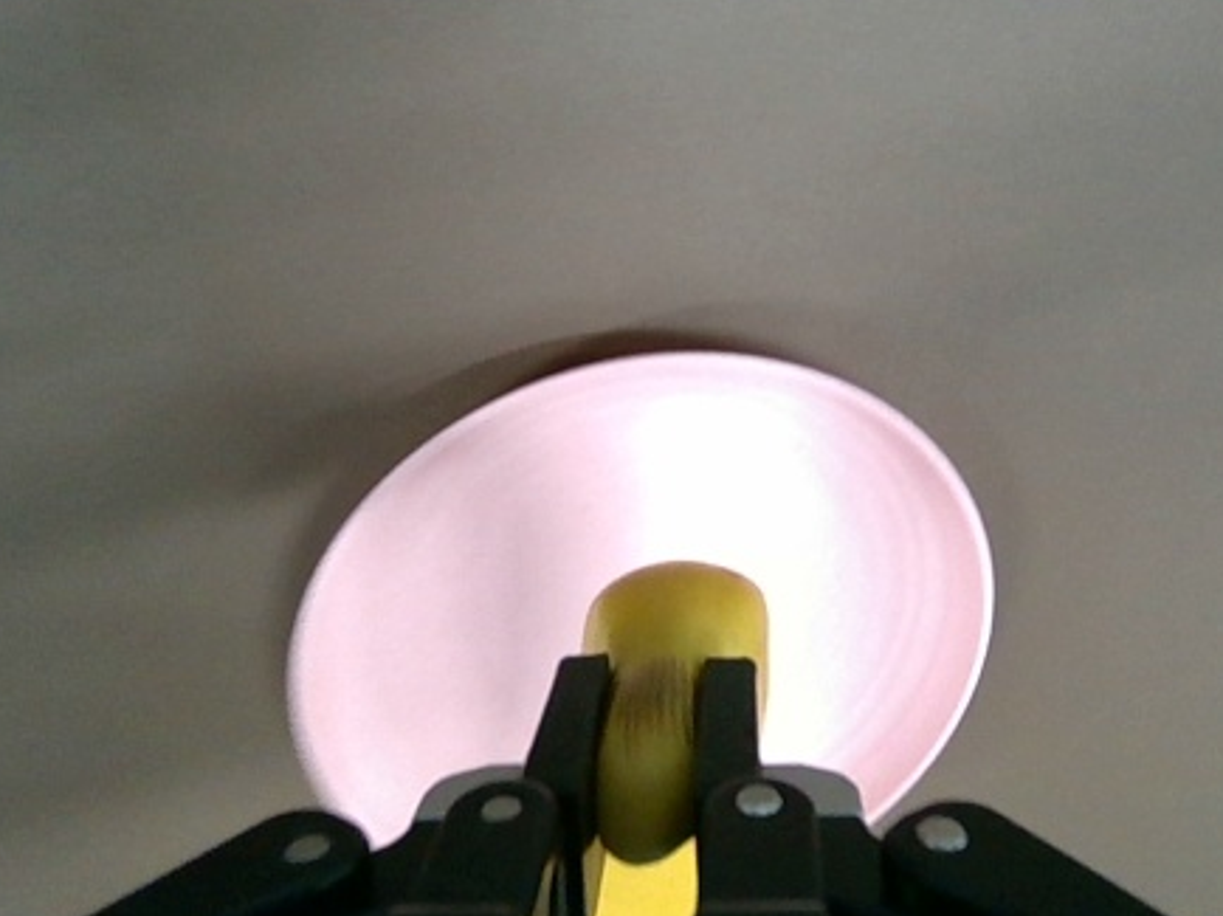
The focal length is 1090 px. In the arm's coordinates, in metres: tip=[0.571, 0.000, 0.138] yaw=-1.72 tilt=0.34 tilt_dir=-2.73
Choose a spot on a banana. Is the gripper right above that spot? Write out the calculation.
Banana: pixel (674, 615)
Going straight down, the gripper lands at: (656, 720)
Gap right in the image: about 0.005 m
Gap up in the image: about 0.011 m
Image right, in the arm's axes = (cos(yaw), sin(yaw)) = (cos(-1.72), sin(-1.72)) = (-0.149, -0.989)
Image up, in the arm's axes = (-sin(yaw), cos(yaw)) = (0.989, -0.149)
Move = gap right * image right + gap up * image up = 0.005 * (-0.149, -0.989) + 0.011 * (0.989, -0.149) = (0.010, -0.007) m
Goal = tip + move = (0.571, 0.000) + (0.010, -0.007) = (0.581, -0.007) m
Length of the move = sqrt(0.010^2 + (-0.007)^2) = 0.012 m
Lined up (within 0.02 m)? 0.012 < 0.02, so yes
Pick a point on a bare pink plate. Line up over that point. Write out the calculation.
Bare pink plate: pixel (756, 466)
Going straight down, the gripper lands at: (656, 720)
Gap right in the image: about 0.046 m
Gap up in the image: about -0.039 m (measured in the arm's xy plane; from this camera angle, the point appears above the landing spot)
Image right, in the arm's axes = (cos(yaw), sin(yaw)) = (cos(-1.72), sin(-1.72)) = (-0.149, -0.989)
Image up, in the arm's axes = (-sin(yaw), cos(yaw)) = (0.989, -0.149)
Move = gap right * image right + gap up * image up = 0.046 * (-0.149, -0.989) + (-0.039) * (0.989, -0.149) = (-0.045, -0.040) m
Goal = tip + move = (0.571, 0.000) + (-0.045, -0.040) = (0.526, -0.040) m
Length of the move = sqrt((-0.045)^2 + (-0.040)^2) = 0.060 m
Already lined up (within 0.02 m)? 0.060 >= 0.02, so no
